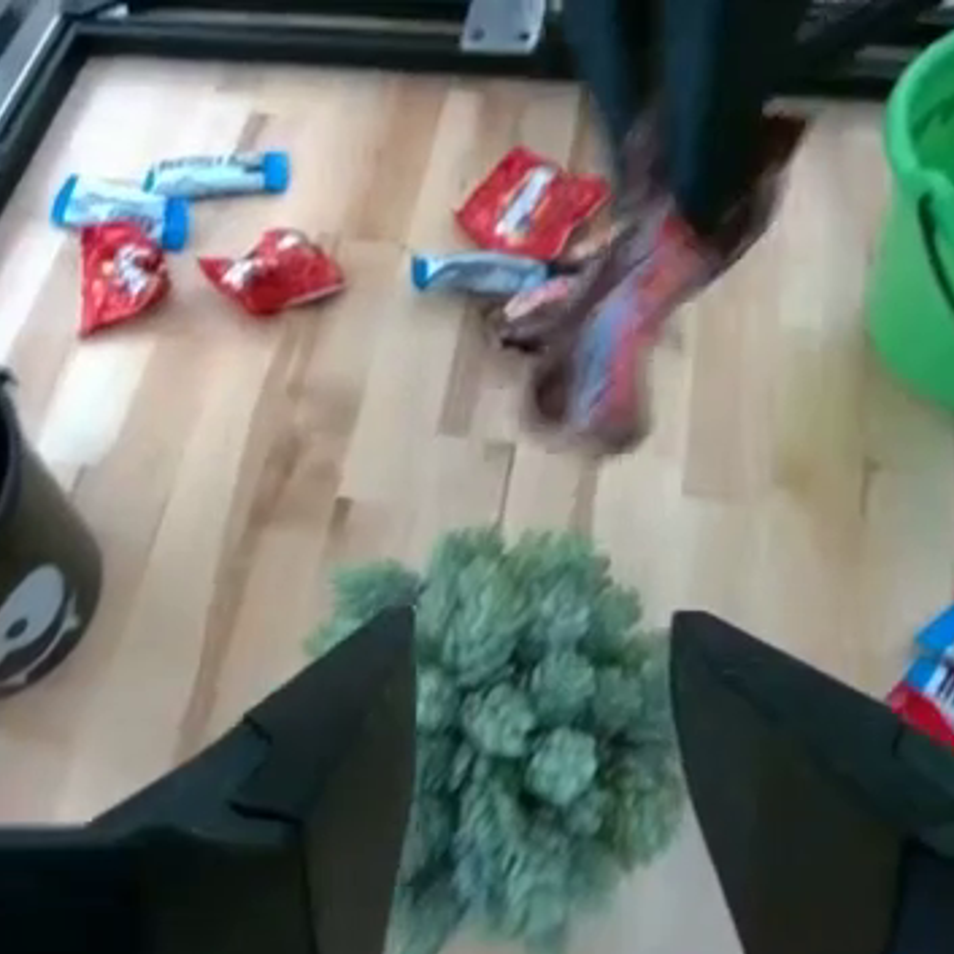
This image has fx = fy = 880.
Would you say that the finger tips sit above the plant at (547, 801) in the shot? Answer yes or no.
Yes.

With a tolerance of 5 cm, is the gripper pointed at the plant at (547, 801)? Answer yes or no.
No

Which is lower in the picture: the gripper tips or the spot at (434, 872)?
The spot at (434, 872).

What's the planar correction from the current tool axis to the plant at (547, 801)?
14 mm to the right / 124 mm down.

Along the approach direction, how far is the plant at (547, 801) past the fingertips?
Approx. 123 mm.

